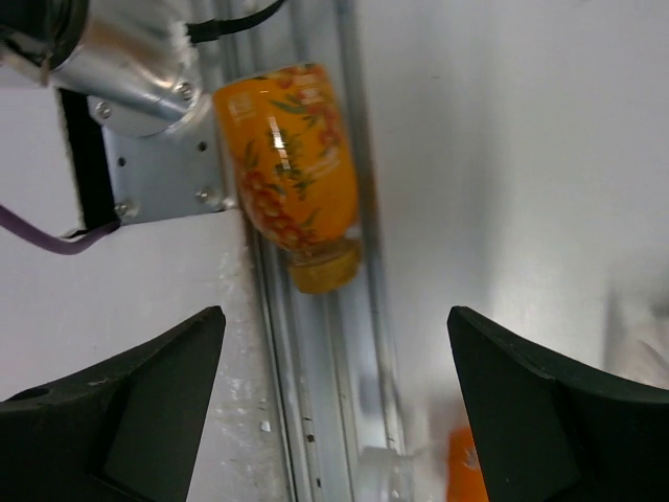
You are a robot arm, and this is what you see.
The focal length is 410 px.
Q: Determine the physical width of the orange label located at (279, 115). [millimeters] Just the number.
A: 56
Q: How far off is the orange label located at (279, 115) from whoever took this picture? [millimeters] Just the number.
A: 185
Q: What is the longest measurement of the orange label located at (279, 115)? [millimeters] Just the number.
A: 83
